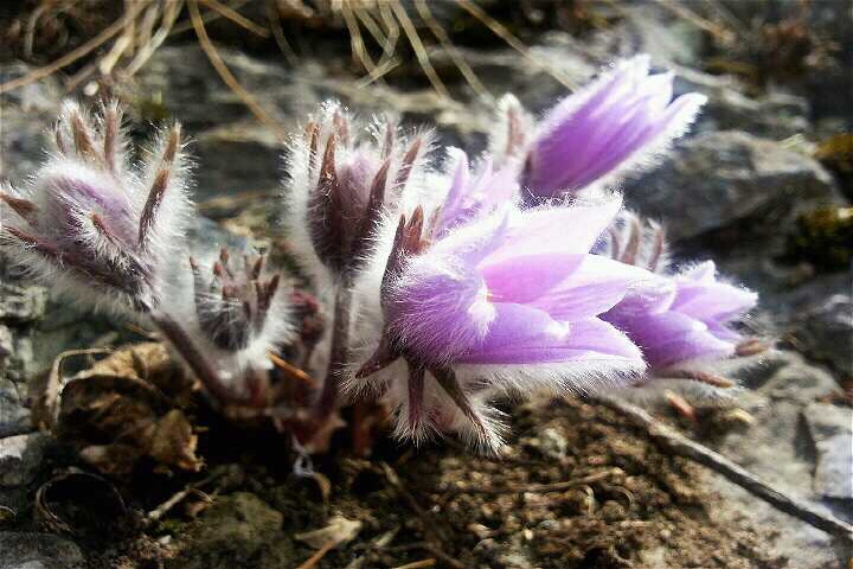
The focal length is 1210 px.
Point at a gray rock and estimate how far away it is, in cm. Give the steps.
Location: (730, 185)
Edge pixels: (626, 192), (832, 180)
Size in the image = sqrt((832 - 626)^2 + (192 - 180)^2) = 206 px
Real size: about 6.1 cm
Distance from the camera = focal length * real size / size in the image = 1210 * 6.1 / 206 = 35.8 cm
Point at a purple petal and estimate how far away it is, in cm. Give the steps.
Location: (546, 339)
Edge pixels: (463, 356), (639, 351)
Size in the image = sqrt((639 - 463)^2 + (356 - 351)^2) = 176 px
Real size: about 3.3 cm
Distance from the camera = focal length * real size / size in the image = 1210 * 3.3 / 176 = 22.7 cm
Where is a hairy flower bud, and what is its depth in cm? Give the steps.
Location: (345, 186)
Edge pixels: (309, 268), (378, 121)
Size in the image = sqrt((378 - 309)^2 + (268 - 121)^2) = 162 px
Real size: about 3.4 cm
Distance from the camera = focal length * real size / size in the image = 1210 * 3.4 / 162 = 25.4 cm
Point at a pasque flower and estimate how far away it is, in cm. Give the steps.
Location: (498, 315)
Edge pixels: (353, 379), (642, 270)
Size in the image = sqrt((642 - 353)^2 + (379 - 270)^2) = 309 px
Real size: about 5.8 cm
Distance from the camera = focal length * real size / size in the image = 1210 * 5.8 / 309 = 22.7 cm
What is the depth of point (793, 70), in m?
0.409
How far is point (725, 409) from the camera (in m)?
0.307
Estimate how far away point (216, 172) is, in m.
0.354
